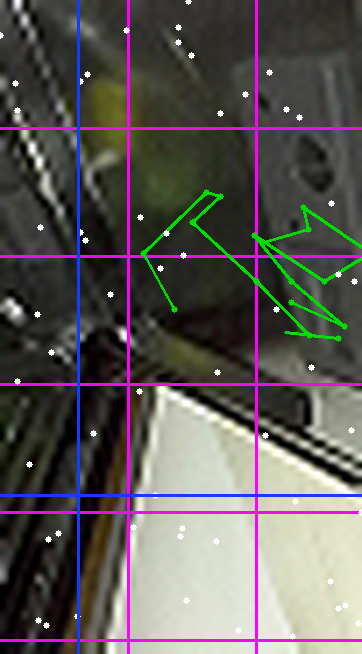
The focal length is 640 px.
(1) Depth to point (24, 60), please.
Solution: The camera is 58.8 centimeters from point (24, 60).
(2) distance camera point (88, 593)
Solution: Somewhere near 56.1 centimeters.
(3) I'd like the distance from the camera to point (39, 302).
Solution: Its depth is about 81.6 centimeters.
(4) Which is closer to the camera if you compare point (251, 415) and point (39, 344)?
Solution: Closer: point (251, 415)
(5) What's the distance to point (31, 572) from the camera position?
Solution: The camera is 60.9 centimeters from point (31, 572).
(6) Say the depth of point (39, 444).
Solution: Somewhere near 69.1 centimeters.
